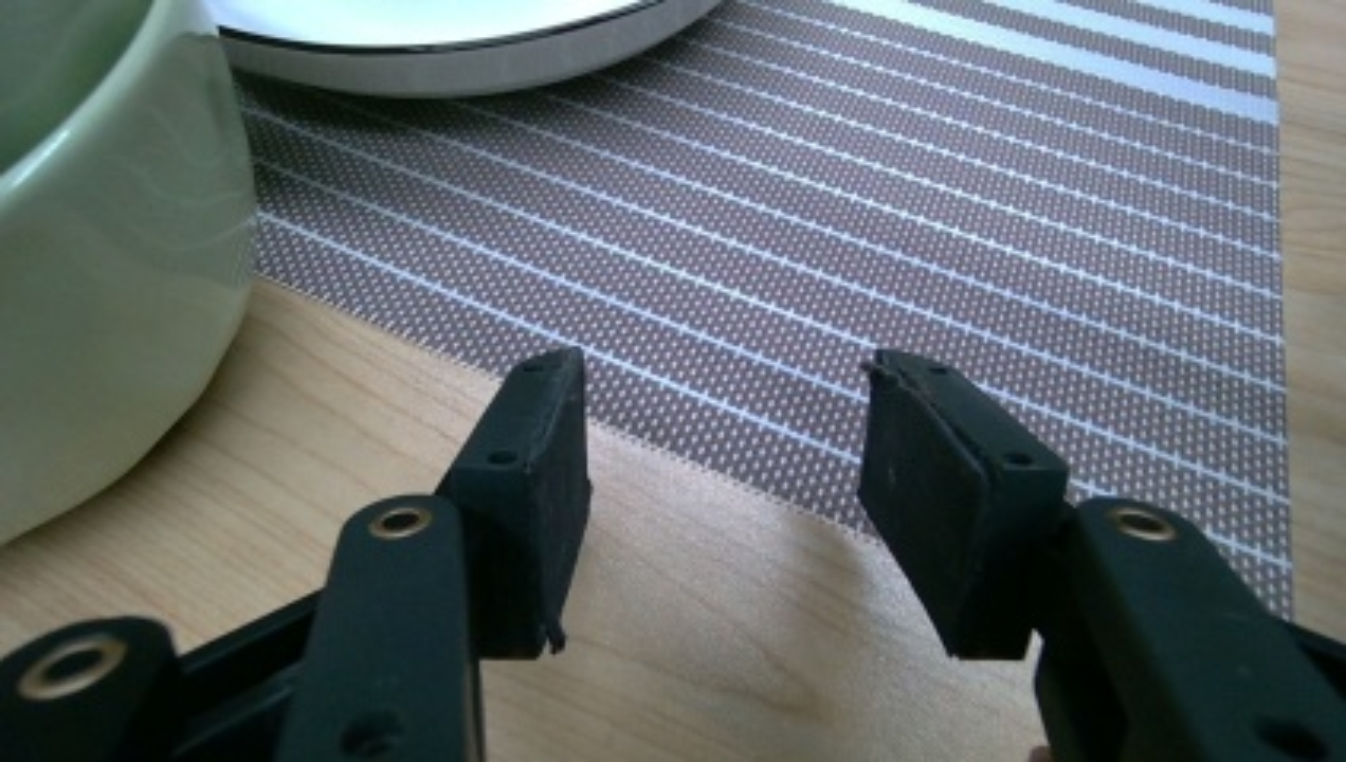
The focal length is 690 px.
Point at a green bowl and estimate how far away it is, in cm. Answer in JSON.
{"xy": [96, 239], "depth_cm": 7.5}
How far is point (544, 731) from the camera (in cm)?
9.9
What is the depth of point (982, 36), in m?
0.19
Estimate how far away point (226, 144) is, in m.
0.10
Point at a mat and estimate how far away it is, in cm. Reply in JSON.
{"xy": [890, 204], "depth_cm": 15.7}
